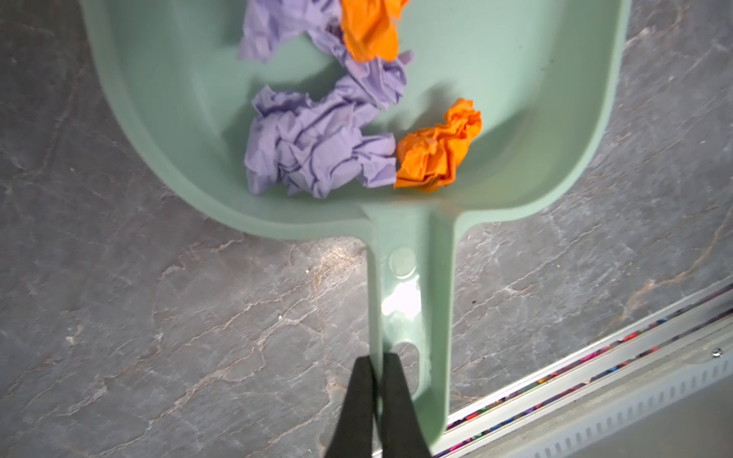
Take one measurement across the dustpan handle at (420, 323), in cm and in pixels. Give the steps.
True size ≈ 2.8 cm
Edge pixels: (369, 325), (451, 322)
Size in the image = √((451 − 369)² + (325 − 322)²) = 82 px
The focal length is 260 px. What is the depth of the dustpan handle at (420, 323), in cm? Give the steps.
Distance from the camera = focal length × true size / size in the image = 260 × 2.8 / 82 = 8.9 cm
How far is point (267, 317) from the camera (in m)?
0.16
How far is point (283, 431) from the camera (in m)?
0.19
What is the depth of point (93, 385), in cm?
15.5
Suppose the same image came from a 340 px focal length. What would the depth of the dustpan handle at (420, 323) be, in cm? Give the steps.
Distance from the camera = focal length × true size / size in the image = 340 × 2.8 / 82 = 11.6 cm
